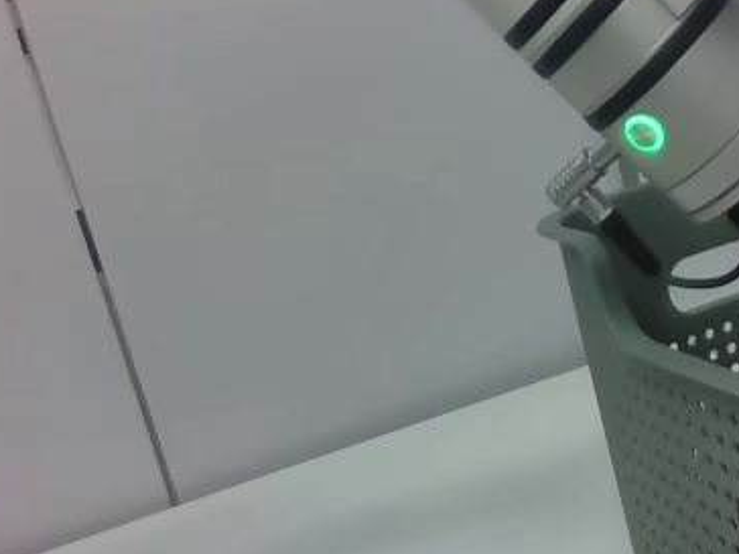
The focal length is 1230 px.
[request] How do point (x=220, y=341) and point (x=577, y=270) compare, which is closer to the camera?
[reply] Looking at point (x=220, y=341) and point (x=577, y=270), what sits nearer the lens is point (x=577, y=270).
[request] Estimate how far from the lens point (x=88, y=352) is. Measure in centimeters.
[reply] Point (x=88, y=352) appears at a camera distance of 88.1 centimeters.
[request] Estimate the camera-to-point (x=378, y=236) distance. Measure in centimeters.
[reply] Point (x=378, y=236) appears at a camera distance of 91.3 centimeters.
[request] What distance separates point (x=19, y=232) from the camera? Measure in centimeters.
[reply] From the viewpoint of this photo, point (x=19, y=232) is 85.9 centimeters away.
